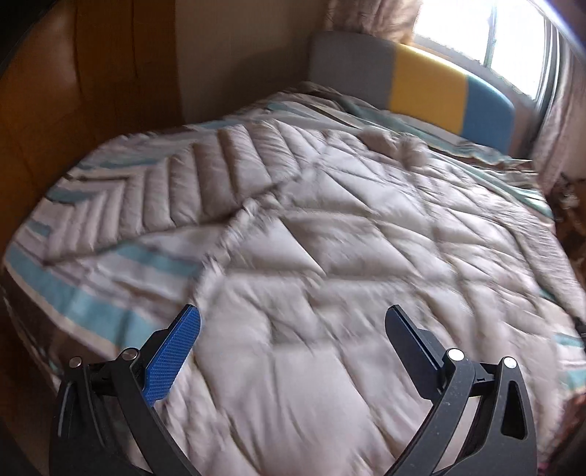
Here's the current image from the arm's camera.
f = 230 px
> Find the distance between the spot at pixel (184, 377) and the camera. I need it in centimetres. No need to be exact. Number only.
12
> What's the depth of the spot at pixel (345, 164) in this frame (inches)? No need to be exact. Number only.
13
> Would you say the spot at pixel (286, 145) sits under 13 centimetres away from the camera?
nope
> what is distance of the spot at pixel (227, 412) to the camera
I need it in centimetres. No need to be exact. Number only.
11
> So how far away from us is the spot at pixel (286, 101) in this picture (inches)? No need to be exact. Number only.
26
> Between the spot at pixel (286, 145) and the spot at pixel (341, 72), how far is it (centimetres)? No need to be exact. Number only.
77
